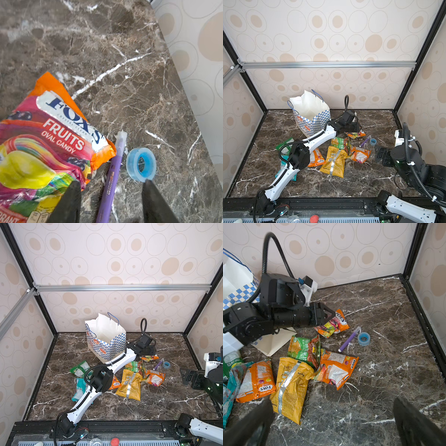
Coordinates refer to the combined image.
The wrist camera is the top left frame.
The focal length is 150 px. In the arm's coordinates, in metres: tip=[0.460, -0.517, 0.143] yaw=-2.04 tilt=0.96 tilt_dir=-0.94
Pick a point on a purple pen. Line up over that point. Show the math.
Purple pen: pixel (107, 197)
Where the gripper would land: (61, 176)
Error right in the picture ≈ 0.062 m
Error up in the picture ≈ -0.027 m
Picture right, in the arm's axes = (cos(yaw), sin(yaw)) = (cos(-2.04), sin(-2.04)) = (-0.452, -0.892)
Picture up, in the arm's axes = (-sin(yaw), cos(yaw)) = (0.892, -0.452)
Move = error right * picture right + error up * picture up = 0.062 * (-0.452, -0.892) + (-0.027) * (0.892, -0.452) = (-0.052, -0.043) m
Target = tip + move = (0.460, -0.517) + (-0.052, -0.043) = (0.408, -0.560) m
Distance to move = sqrt((-0.052)^2 + (-0.043)^2) = 0.067 m
Lined up already (within 0.02 m)? 0.067 >= 0.02, so no
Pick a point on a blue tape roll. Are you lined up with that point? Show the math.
Blue tape roll: pixel (141, 164)
Where the gripper would land: (61, 176)
Error right in the picture ≈ 0.123 m
Error up in the picture ≈ 0.012 m
Picture right, in the arm's axes = (cos(yaw), sin(yaw)) = (cos(-2.04), sin(-2.04)) = (-0.452, -0.892)
Picture up, in the arm's axes = (-sin(yaw), cos(yaw)) = (0.892, -0.452)
Move = error right * picture right + error up * picture up = 0.123 * (-0.452, -0.892) + 0.012 * (0.892, -0.452) = (-0.045, -0.115) m
Target = tip + move = (0.460, -0.517) + (-0.045, -0.115) = (0.415, -0.632) m
Distance to move = sqrt((-0.045)^2 + (-0.115)^2) = 0.123 m
Lined up (within 0.02 m)? 0.123 >= 0.02, so no
